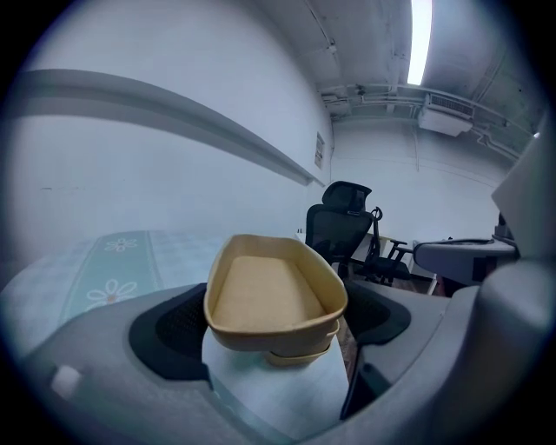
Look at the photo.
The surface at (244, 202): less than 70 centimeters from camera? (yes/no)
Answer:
No
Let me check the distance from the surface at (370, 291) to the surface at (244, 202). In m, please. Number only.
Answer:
1.173
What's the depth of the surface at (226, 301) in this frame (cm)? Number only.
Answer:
10.7
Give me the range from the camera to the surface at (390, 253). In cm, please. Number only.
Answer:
156.8
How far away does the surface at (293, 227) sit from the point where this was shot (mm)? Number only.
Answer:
2061
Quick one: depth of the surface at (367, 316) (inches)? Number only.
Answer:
2.5
